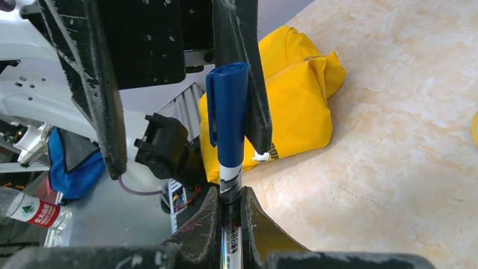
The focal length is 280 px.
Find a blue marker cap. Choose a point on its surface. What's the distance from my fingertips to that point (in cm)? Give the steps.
Where the fingertips would meet: at (235, 193), depth ≈ 14.9 cm
Blue marker cap: at (227, 76), depth ≈ 9.0 cm
Ahead = object depth - fingertip depth = 9.0 - 14.9 = -5.9 cm
Right of the fingertips ≈ -0.1 cm
Down from the fingertips ≈ -4.6 cm
Total distance = sqrt(ahead^2 + right^2 + down^2) = sqrt((-5.9)^2 + (-0.1)^2 + (-4.6)^2) = 7.5 cm
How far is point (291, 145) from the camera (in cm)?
41.4
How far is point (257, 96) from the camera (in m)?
0.109
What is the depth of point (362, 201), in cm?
34.3
